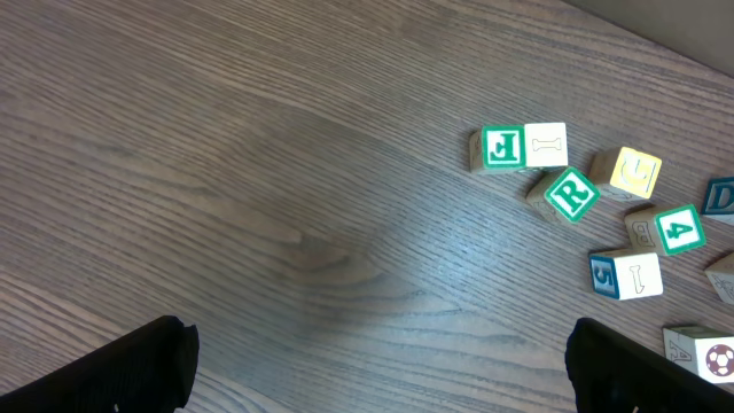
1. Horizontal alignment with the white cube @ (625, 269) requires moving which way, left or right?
right
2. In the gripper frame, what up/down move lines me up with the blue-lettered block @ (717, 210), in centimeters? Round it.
down: 5
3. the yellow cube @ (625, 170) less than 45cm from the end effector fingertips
yes
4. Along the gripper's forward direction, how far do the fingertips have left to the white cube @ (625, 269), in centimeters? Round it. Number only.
14
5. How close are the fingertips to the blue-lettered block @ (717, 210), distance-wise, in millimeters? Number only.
317
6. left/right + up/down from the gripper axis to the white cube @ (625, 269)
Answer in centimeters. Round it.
right: 18 / down: 8
